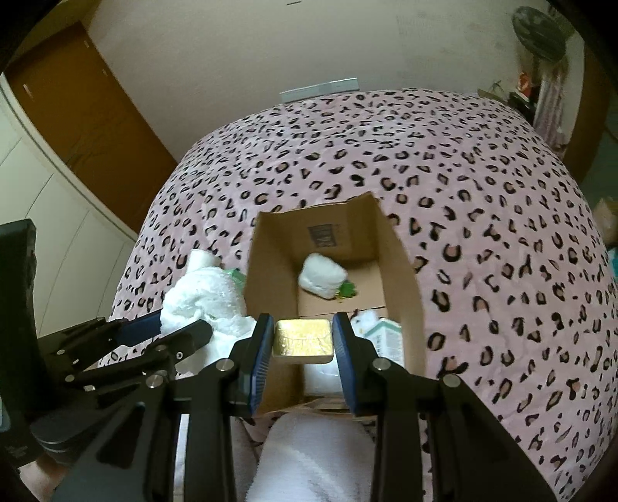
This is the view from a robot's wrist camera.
**closest to cam between point (133,307) and point (426,201)? Tell me briefly.**
Going with point (426,201).

**what is distance between point (461,350) and point (450,341)
Tell me briefly.**
About 2.4 cm apart.

**I'd like the distance from the camera to point (176,349). Tell me briefly.**
Roughly 12.5 cm.

**Point (450,341) and point (197,228): which of them is farther from the lens? Tell me briefly.**
Point (197,228), it's more distant.

